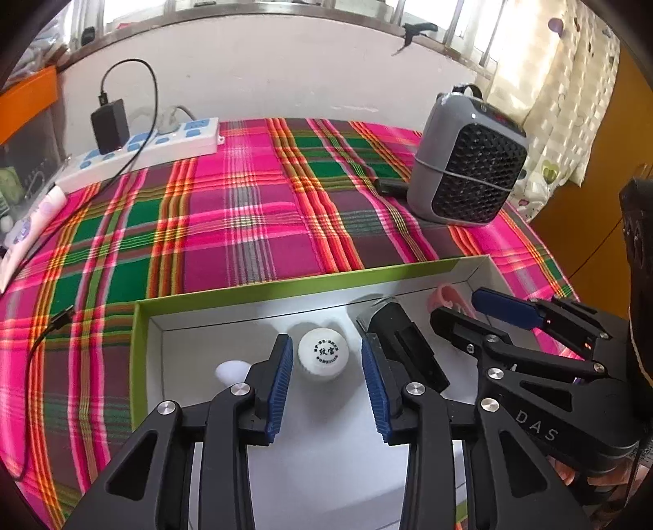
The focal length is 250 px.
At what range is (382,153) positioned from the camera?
0.32 metres

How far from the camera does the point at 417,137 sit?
407mm

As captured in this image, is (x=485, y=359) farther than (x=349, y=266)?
No

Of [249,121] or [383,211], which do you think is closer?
[383,211]

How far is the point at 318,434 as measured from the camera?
0.11m

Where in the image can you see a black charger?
[109,124]

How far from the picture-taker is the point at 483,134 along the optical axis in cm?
15.1

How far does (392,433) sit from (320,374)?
0.191 feet

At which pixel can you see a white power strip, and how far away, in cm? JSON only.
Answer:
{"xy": [178, 151], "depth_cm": 23.1}

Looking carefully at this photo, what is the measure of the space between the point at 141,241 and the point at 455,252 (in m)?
0.28

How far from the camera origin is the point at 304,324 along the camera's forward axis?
0.15m

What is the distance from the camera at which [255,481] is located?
92 millimetres

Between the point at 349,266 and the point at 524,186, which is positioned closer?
the point at 349,266

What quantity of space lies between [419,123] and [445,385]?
574mm

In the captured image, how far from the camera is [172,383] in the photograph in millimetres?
112

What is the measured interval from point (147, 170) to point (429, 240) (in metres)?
0.32

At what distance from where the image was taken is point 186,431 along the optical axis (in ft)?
0.20

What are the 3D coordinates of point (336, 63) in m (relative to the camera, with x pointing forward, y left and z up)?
(0.336, -0.018, 0.390)

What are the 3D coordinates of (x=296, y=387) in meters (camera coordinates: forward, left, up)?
(0.126, 0.016, -0.060)
